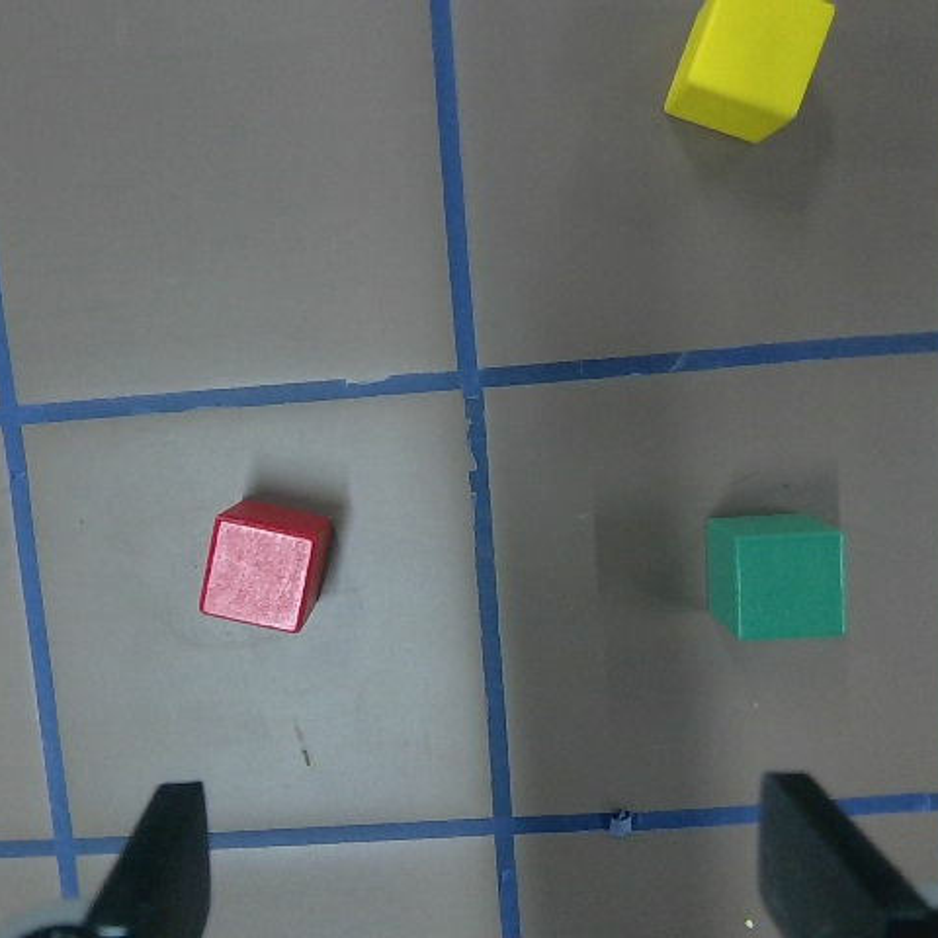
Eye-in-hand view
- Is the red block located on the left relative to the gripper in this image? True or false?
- True
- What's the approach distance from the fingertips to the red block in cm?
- Approx. 26.1 centimeters
